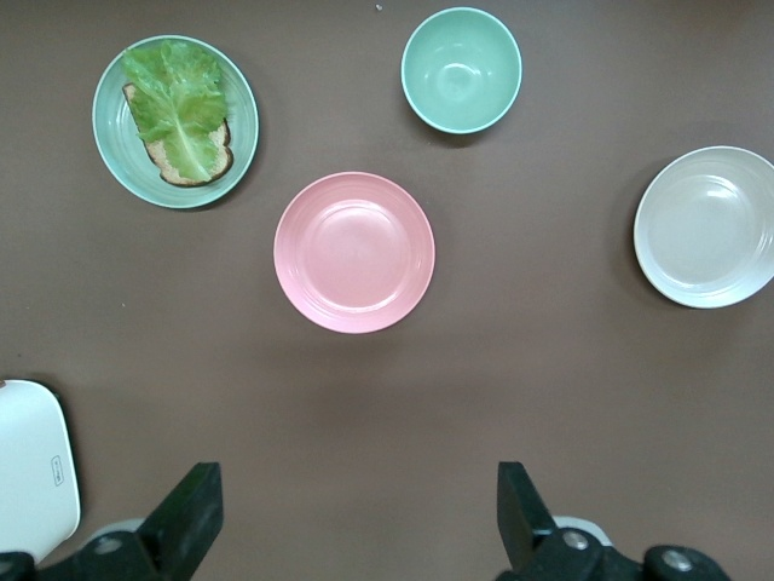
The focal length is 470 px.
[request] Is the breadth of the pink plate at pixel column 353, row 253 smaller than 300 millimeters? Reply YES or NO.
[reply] YES.
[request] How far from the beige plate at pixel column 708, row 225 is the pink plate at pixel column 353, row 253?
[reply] Approximately 446 millimeters.
